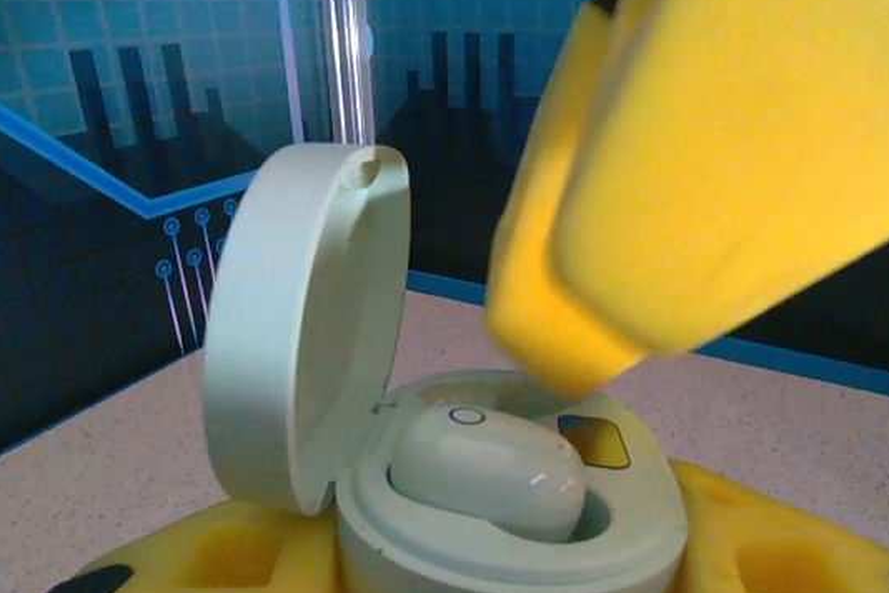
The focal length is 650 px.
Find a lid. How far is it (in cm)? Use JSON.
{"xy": [280, 294], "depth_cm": 5.3}
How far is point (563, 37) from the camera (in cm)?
67.8
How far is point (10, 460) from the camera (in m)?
0.50
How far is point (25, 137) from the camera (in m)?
0.51
